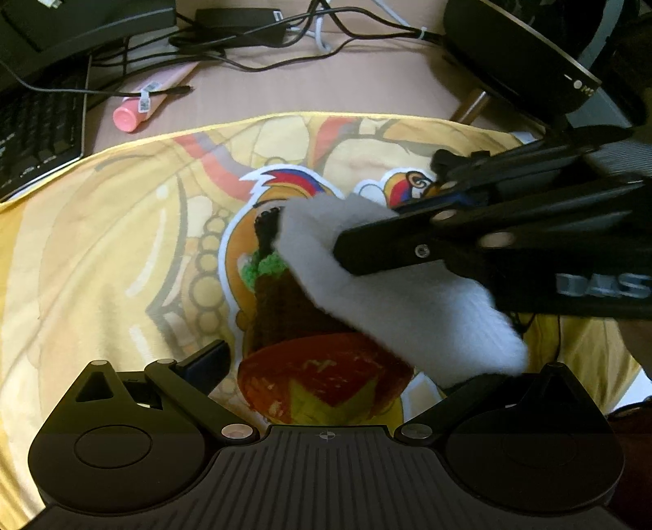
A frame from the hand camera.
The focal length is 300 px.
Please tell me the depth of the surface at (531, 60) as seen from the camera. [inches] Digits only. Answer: 7.2
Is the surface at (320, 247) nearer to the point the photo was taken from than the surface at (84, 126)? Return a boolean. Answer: True
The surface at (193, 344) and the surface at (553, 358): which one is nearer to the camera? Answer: surface at (193, 344)
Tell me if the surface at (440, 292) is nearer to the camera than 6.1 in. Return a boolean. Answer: True
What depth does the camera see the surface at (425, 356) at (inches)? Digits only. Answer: 3.9
